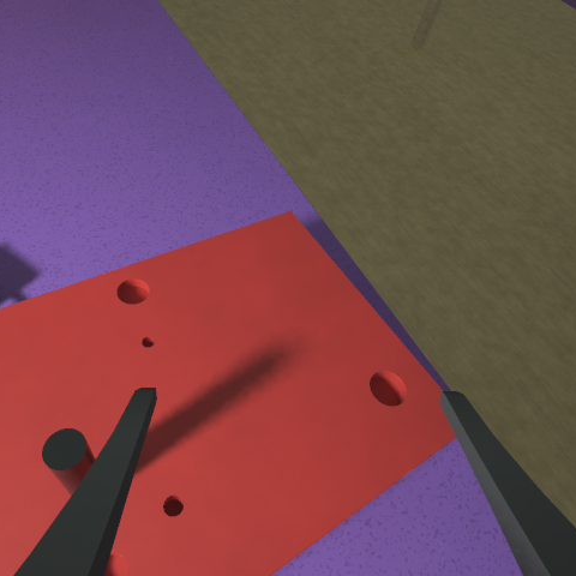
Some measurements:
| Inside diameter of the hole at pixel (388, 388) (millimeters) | 19 |
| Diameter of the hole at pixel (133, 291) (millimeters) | 17 |
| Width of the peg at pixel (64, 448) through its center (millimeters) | 13 |
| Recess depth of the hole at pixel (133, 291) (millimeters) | 7 |
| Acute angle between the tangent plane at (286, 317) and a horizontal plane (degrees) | 0 |
